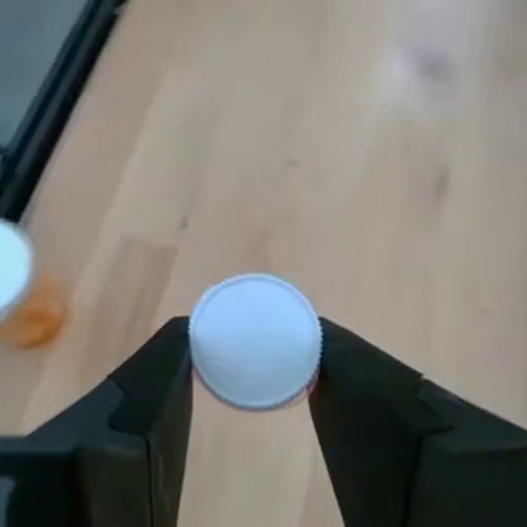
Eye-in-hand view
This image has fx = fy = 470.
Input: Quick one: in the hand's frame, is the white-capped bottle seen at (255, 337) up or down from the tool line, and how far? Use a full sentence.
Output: To line the gripper up with the white-capped bottle seen at (255, 337) in its own frame, it must move 9mm up.
